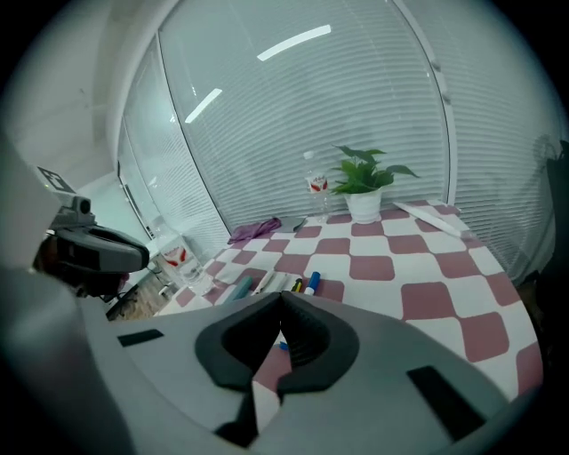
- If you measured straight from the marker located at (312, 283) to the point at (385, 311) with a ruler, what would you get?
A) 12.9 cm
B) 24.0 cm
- A)
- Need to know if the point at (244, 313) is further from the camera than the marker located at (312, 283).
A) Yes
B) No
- B)
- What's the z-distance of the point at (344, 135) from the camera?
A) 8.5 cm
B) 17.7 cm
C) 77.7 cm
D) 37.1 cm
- D)
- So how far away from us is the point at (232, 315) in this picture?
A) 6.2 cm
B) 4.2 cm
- A)
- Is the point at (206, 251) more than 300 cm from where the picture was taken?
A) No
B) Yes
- A)
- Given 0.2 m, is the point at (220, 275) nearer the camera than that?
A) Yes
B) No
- B)
